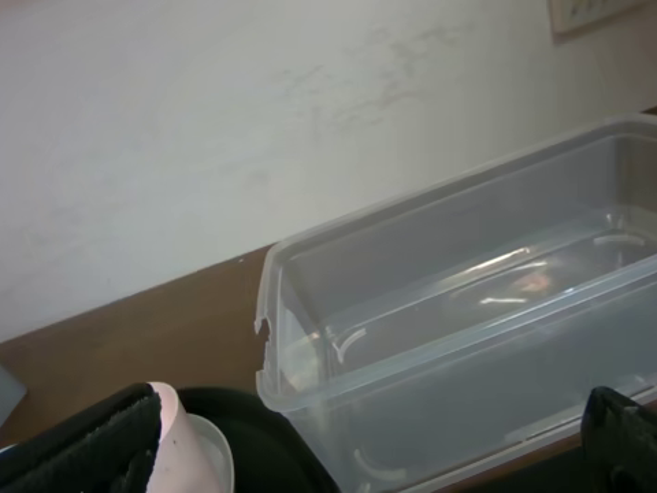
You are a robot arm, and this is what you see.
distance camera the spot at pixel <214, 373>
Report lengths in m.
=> 0.433m
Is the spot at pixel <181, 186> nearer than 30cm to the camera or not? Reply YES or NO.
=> NO
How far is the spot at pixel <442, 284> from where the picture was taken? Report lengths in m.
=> 0.397m
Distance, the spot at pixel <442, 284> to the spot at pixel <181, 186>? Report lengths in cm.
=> 38.4cm
